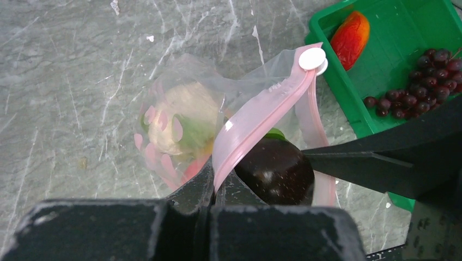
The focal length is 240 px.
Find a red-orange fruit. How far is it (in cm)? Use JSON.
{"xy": [351, 39], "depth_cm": 37.9}
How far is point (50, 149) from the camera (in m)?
0.355
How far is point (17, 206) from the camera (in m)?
0.343
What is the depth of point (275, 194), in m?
0.136
